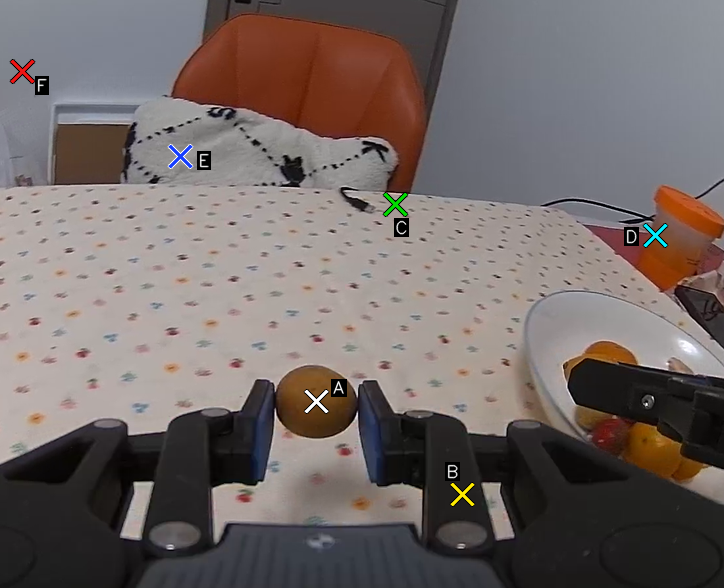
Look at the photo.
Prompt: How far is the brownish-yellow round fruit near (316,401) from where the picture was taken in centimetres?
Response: The camera is 15.1 centimetres from the brownish-yellow round fruit near (316,401).

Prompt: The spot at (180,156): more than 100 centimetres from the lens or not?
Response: No

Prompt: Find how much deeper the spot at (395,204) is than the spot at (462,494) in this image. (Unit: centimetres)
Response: The spot at (395,204) is farther by 44.9 centimetres.

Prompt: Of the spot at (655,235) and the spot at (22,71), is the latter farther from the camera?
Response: Yes

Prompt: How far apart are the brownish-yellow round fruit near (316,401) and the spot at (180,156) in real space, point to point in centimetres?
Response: It's about 71.4 centimetres.

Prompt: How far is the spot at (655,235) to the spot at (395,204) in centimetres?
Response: Around 32.5 centimetres.

